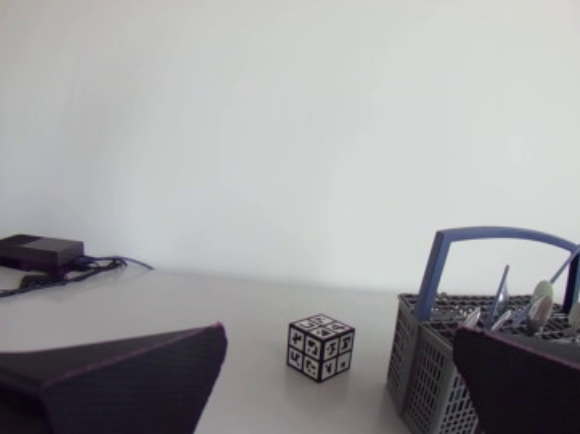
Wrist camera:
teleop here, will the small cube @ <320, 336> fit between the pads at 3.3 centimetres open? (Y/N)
N
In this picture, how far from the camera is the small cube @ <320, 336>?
42 centimetres
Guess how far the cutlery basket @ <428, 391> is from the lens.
32 centimetres
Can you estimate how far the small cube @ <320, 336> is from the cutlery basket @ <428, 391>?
15 centimetres
